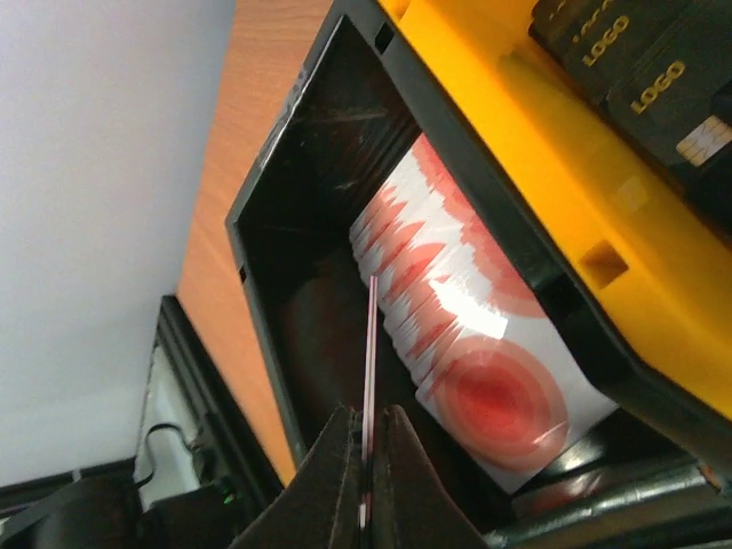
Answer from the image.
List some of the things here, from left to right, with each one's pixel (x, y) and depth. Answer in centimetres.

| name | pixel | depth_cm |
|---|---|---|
| black plastic bin | [360, 97] | 17.1 |
| red and white packet | [483, 356] | 17.1 |
| black box | [674, 102] | 12.6 |

